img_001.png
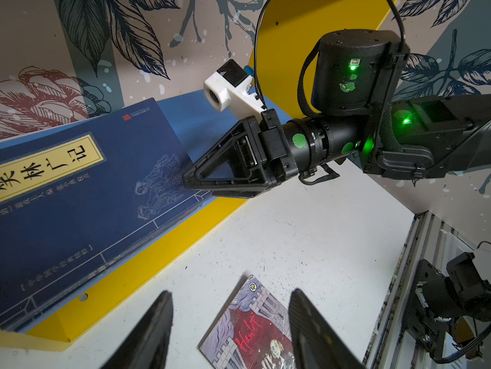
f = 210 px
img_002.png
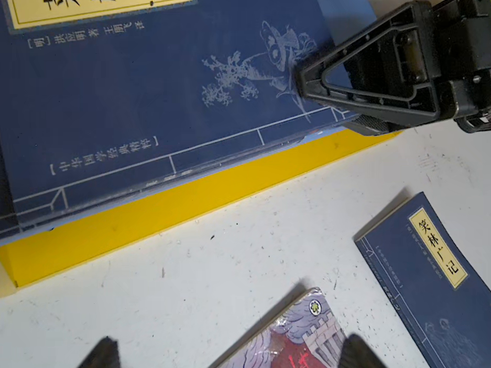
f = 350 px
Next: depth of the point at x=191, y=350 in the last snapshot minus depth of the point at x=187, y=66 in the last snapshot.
Something like 5.0 inches.
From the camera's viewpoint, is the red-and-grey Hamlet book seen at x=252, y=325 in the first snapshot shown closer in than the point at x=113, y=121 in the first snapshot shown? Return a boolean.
False
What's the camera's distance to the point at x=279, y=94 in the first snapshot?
Approximately 18.1 inches.
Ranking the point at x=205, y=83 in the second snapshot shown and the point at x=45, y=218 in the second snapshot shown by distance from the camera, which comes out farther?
The point at x=205, y=83 in the second snapshot shown is further.
